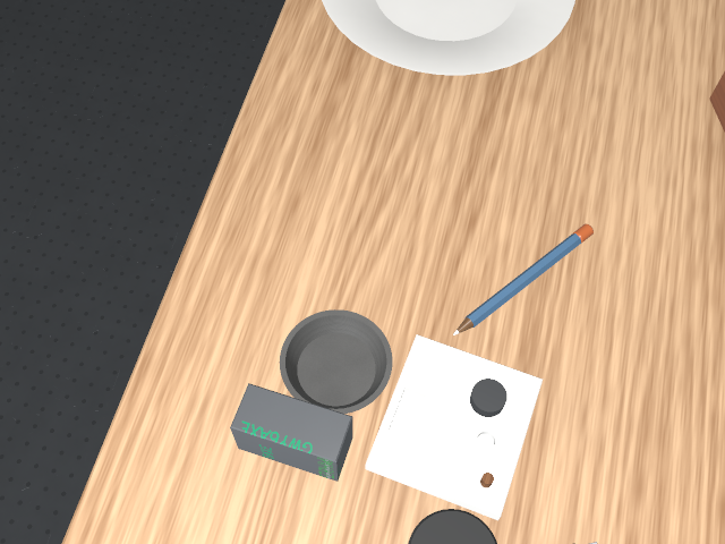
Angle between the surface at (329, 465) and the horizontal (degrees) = 89°
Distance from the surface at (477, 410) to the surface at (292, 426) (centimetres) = 11 cm
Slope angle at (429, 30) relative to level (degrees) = 0°
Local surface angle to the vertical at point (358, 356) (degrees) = 90°
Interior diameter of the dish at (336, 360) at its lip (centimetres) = 6 cm
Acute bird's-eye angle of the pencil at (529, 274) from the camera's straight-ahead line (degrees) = 50°
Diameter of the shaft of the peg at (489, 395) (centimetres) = 2 cm
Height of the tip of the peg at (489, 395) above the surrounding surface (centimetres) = 1 cm
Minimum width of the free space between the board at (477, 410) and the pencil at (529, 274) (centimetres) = 1 cm
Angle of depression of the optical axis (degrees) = 62°
